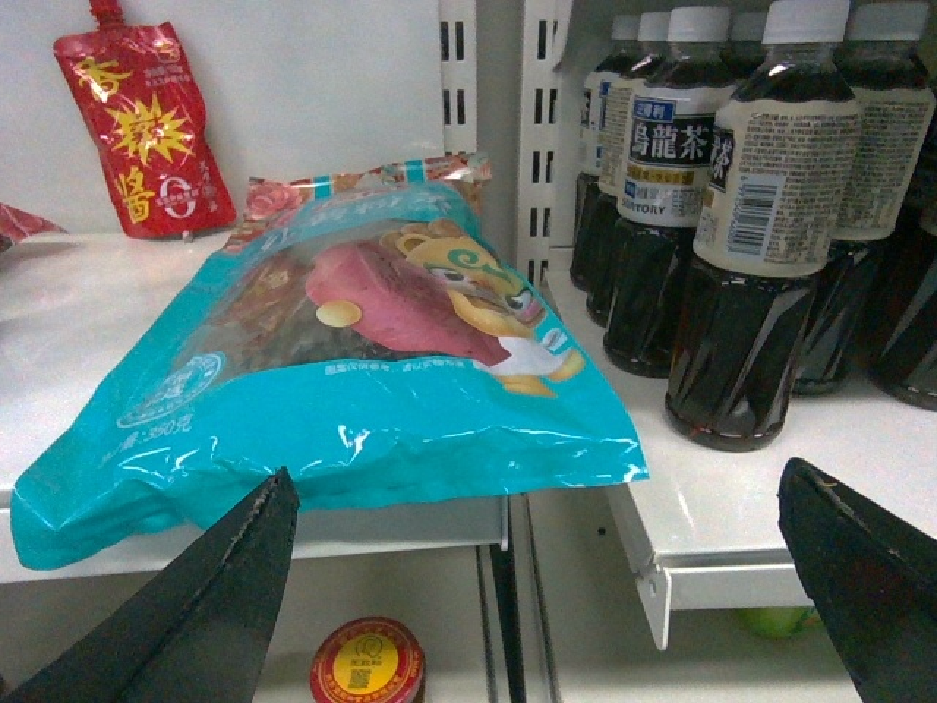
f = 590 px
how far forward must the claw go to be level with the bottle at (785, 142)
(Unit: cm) 18.2 cm
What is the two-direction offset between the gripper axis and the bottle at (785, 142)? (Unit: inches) right by 4.6 in, up by 1.1 in
